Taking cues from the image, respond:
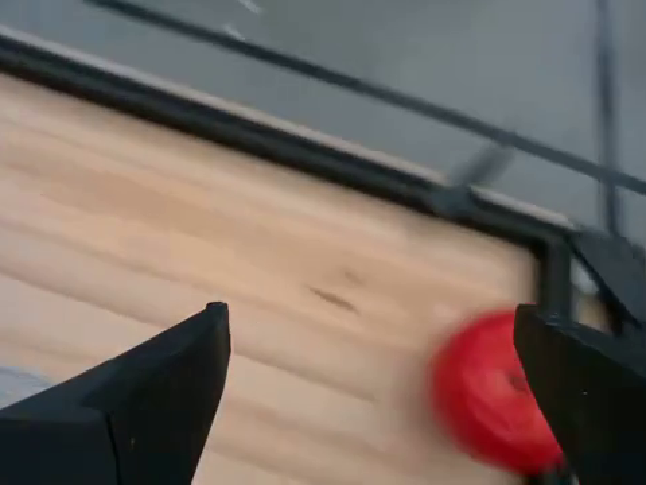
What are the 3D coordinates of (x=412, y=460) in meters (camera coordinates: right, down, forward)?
(0.050, 0.120, 0.236)

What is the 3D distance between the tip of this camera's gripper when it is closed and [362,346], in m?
0.160

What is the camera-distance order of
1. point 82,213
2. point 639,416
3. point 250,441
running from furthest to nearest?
point 82,213, point 250,441, point 639,416

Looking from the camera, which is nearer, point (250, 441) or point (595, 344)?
point (595, 344)

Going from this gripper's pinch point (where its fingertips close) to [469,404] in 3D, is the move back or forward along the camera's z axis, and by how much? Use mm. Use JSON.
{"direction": "forward", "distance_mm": 85}

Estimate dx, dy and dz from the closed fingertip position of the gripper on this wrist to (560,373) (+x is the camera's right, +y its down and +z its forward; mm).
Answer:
(34, 8, -22)

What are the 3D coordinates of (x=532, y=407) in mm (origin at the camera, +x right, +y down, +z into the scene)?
(95, 75, 192)

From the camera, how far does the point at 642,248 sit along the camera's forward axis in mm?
296

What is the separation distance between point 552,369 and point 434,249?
21.4cm

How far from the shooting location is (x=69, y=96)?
317 mm

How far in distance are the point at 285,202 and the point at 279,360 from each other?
0.351ft

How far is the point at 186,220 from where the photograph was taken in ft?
0.930

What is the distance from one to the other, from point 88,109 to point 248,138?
0.385ft

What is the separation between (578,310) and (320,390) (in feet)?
0.577

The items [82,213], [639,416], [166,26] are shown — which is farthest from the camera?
[166,26]

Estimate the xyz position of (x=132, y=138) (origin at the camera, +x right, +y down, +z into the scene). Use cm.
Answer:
(-13.2, -7.3, 30.7)

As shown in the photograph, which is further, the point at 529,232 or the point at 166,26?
the point at 166,26

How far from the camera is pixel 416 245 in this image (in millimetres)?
299

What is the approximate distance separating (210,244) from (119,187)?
7.3 cm

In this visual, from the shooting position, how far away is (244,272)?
27.2cm

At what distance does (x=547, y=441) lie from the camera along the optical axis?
0.187 metres

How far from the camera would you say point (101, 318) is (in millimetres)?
248

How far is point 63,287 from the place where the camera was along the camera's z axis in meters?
0.253

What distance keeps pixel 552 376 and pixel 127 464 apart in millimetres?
81

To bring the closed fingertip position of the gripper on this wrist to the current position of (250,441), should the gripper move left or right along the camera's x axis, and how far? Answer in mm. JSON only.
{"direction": "left", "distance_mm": 52}

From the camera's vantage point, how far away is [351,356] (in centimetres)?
25.8

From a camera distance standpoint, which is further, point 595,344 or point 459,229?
point 459,229
